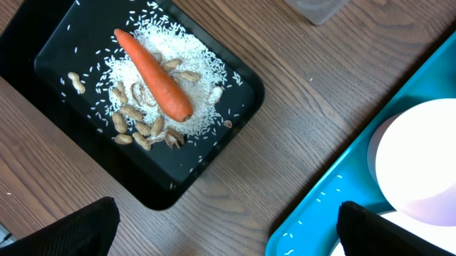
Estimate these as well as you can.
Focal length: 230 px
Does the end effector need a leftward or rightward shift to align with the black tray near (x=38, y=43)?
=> left
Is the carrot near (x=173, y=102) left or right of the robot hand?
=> left
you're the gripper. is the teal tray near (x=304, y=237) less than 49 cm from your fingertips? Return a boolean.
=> True
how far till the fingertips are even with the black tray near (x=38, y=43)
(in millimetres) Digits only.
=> 235
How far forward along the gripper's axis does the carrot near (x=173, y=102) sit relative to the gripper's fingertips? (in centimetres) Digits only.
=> 15.8
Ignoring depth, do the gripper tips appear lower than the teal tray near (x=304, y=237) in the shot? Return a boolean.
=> False
